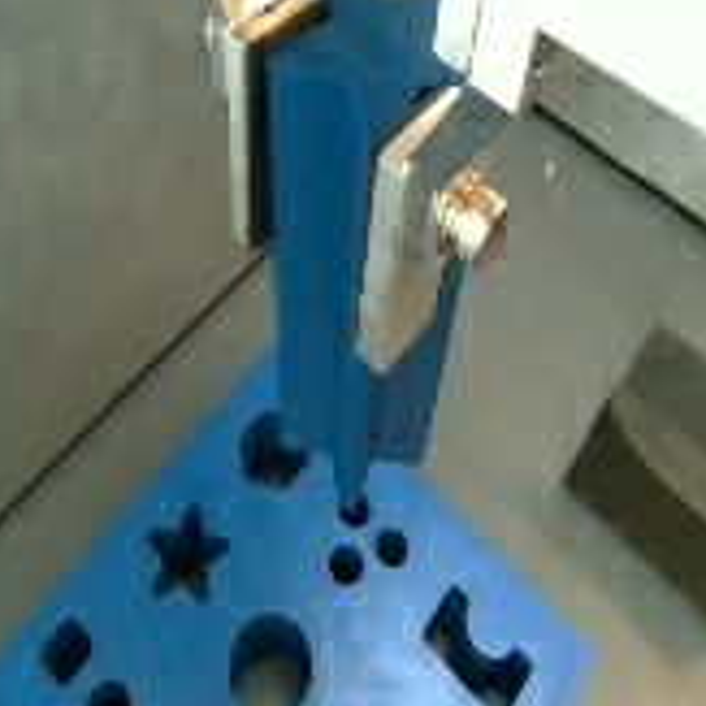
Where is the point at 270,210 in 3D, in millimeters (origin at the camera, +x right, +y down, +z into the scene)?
(-19, -24, 154)

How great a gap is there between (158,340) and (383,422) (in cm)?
32.5

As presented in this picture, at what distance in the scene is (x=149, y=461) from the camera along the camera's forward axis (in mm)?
442

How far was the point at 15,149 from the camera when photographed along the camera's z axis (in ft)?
1.347

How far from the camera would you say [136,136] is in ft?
1.503

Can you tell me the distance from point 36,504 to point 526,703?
308 millimetres

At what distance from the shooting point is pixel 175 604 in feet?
1.146

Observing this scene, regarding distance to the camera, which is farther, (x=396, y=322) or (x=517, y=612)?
(x=517, y=612)

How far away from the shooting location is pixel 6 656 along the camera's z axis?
0.327 m

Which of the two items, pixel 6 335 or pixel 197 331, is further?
pixel 197 331

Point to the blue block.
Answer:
(288, 677)

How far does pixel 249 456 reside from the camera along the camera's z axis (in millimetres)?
423

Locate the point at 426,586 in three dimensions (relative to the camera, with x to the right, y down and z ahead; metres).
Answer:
(0.039, 0.095, 0.366)

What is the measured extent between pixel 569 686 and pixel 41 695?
0.880 feet

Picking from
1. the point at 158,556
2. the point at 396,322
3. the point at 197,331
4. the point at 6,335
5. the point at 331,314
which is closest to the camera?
the point at 396,322

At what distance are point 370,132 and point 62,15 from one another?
1.251 ft

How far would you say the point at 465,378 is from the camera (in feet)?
1.623

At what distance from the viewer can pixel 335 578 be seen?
1.274 ft
